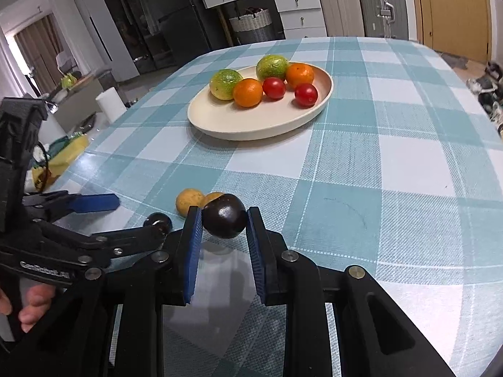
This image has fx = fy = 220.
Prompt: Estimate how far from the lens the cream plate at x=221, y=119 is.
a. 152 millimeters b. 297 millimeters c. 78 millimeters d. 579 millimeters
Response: b.

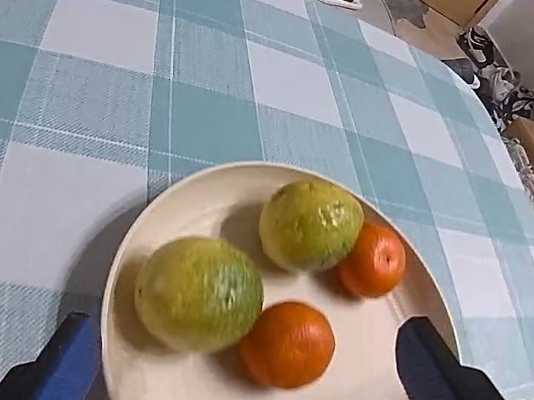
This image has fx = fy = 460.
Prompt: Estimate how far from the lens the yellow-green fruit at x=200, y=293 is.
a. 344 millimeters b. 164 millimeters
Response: b.

